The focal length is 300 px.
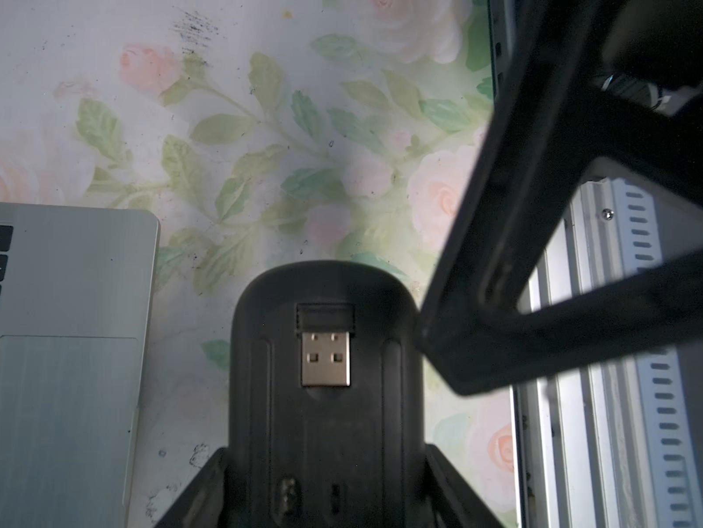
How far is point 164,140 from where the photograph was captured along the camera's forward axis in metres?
0.220

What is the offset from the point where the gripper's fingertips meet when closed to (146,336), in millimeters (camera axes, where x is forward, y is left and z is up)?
(94, 130, 10)

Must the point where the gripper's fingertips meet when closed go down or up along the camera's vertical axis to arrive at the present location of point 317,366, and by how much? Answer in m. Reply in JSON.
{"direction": "up", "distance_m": 0.031}

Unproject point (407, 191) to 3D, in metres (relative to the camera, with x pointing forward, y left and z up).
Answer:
(0.252, -0.045, 0.054)

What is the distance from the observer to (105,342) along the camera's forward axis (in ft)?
0.584

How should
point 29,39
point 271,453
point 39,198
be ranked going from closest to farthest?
1. point 271,453
2. point 39,198
3. point 29,39

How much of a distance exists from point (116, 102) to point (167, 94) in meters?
0.037

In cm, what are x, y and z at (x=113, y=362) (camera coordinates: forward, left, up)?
(17.7, 15.5, -6.0)

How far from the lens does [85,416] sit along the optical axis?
0.167m

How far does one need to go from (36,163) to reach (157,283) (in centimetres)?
12.1

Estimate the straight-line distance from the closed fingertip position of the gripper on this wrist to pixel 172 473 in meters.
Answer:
0.153

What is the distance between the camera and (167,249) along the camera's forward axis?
0.667ft

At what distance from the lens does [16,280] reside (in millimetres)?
174

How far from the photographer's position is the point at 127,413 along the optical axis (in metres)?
0.172

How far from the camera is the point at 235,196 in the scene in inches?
8.76

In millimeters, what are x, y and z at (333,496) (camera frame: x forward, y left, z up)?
(70, 5, -54)

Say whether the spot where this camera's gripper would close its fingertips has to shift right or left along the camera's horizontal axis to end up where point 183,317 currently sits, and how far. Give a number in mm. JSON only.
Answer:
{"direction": "left", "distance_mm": 110}

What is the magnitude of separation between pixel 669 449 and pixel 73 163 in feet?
1.596

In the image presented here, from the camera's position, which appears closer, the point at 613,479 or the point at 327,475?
the point at 327,475

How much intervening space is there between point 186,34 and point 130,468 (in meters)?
0.304

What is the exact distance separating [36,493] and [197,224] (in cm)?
18.0

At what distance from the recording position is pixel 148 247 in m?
0.196

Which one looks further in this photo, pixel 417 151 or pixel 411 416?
pixel 417 151

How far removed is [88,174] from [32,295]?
8.6 cm

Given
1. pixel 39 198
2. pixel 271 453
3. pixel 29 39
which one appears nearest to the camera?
pixel 271 453

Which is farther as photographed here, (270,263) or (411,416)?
(270,263)

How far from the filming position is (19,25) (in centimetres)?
21.7
